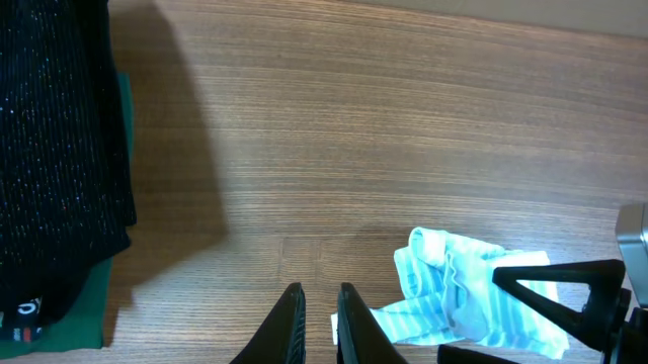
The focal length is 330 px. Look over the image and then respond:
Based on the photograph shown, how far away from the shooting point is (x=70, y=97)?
198 millimetres

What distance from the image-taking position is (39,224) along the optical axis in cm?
18.4

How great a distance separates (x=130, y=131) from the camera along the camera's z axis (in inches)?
12.62

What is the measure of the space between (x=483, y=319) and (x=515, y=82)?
286mm

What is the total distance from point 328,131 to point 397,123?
0.079 metres

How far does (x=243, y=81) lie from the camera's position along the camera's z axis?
356mm

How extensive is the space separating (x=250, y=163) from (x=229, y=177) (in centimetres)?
2.6

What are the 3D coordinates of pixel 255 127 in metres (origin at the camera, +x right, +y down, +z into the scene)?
(-0.073, -0.058, 0.346)

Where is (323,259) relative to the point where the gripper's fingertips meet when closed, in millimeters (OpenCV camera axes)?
(0, 42, 229)

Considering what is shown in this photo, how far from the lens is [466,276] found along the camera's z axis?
283 millimetres

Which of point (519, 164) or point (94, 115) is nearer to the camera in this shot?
point (94, 115)

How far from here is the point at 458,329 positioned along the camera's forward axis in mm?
265

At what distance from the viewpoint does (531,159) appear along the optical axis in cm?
37.7

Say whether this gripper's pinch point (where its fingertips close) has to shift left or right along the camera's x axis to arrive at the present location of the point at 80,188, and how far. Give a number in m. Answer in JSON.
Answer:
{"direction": "left", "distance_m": 0.142}

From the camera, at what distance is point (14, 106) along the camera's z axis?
0.613 feet

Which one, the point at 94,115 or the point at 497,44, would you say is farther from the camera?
the point at 497,44

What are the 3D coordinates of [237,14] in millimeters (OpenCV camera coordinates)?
(-100, -193, 374)

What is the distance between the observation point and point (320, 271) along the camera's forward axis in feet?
1.054

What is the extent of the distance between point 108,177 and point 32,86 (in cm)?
6.7

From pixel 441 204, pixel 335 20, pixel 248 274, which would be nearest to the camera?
pixel 248 274

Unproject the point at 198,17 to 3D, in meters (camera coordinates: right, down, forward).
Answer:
(-0.142, -0.186, 0.367)

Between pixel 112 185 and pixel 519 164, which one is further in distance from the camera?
pixel 519 164

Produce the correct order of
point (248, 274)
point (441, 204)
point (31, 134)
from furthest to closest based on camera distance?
point (441, 204), point (248, 274), point (31, 134)

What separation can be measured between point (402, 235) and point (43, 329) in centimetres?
32.3

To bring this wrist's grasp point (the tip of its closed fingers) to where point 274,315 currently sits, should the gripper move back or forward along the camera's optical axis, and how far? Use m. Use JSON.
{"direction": "back", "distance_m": 0.023}

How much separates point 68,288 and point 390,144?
0.309 meters

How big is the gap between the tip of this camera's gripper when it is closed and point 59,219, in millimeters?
178
